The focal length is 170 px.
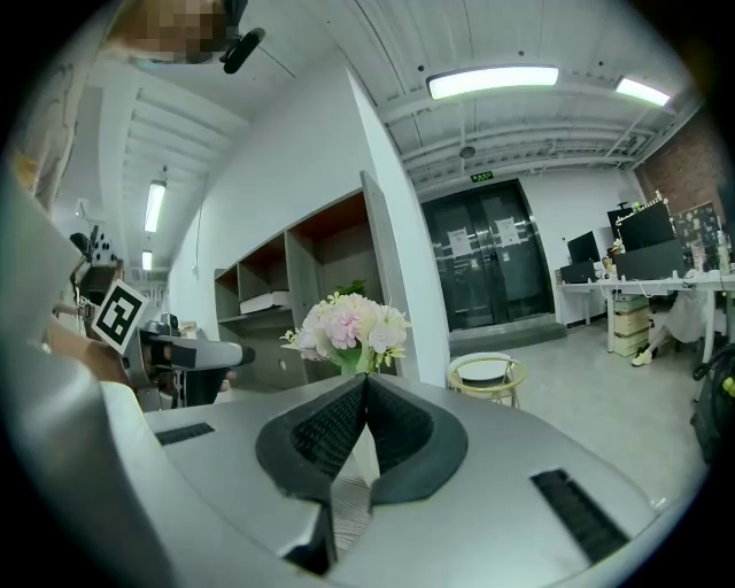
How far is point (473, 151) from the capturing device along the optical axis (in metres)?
1.540

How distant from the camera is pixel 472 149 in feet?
5.016

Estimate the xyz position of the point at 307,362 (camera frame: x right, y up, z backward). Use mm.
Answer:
(-158, -190, -426)

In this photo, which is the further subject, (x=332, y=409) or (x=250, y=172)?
(x=250, y=172)

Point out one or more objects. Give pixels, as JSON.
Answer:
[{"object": "flowers", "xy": [347, 325]}]

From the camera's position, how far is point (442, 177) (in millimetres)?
2517

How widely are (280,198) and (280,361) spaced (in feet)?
2.291

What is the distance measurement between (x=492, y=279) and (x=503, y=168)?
6.178ft

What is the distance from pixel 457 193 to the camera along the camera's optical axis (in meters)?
2.771

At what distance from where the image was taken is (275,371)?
0.699m

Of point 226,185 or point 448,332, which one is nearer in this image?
point 226,185

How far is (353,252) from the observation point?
50.6 cm

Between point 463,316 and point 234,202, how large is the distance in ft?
10.825

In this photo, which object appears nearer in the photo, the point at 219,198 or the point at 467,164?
the point at 219,198

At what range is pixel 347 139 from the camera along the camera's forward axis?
51.9cm

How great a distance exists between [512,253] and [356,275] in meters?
3.216

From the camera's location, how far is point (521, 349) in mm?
1985

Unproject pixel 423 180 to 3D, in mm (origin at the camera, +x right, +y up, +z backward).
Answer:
(973, 1901, -2646)
